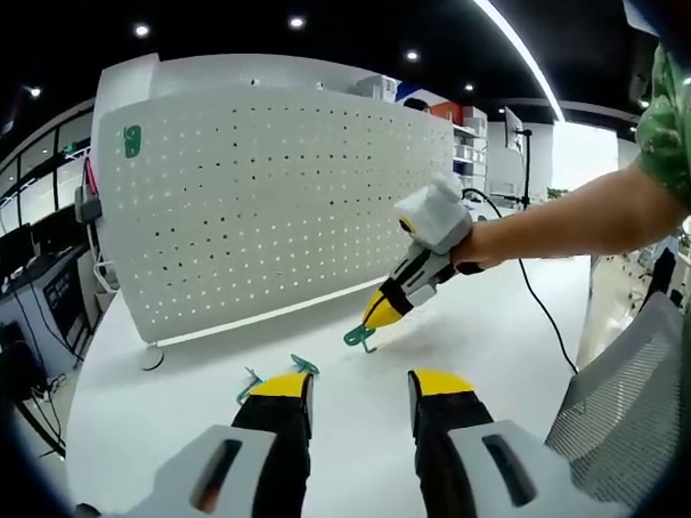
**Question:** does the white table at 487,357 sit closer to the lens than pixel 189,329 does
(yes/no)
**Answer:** yes

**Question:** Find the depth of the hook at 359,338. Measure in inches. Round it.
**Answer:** ~12 inches

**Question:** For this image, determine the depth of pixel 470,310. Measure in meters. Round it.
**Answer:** ~0.39 meters

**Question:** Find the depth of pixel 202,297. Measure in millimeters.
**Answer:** ~322 millimeters

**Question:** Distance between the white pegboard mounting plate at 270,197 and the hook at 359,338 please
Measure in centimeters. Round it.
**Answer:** ~23 centimeters

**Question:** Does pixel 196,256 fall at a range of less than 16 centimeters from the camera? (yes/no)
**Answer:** no

